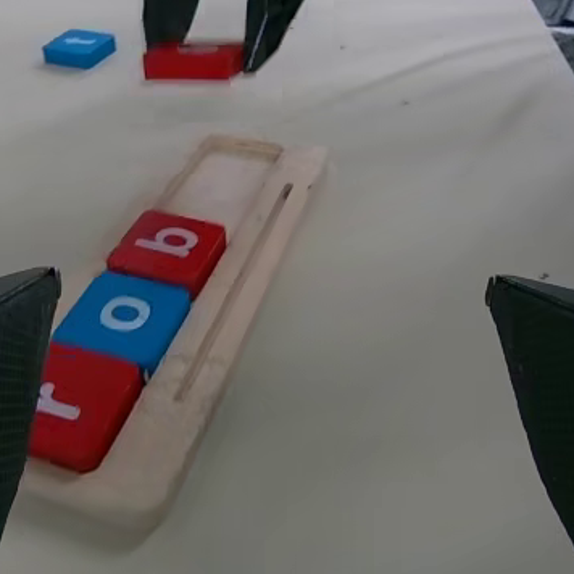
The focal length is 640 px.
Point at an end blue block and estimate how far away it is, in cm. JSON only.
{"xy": [78, 49], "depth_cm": 36.3}
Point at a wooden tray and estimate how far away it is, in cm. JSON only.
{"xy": [247, 186], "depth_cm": 25.9}
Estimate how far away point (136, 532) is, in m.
0.145
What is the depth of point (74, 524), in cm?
14.7
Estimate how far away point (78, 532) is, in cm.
14.6
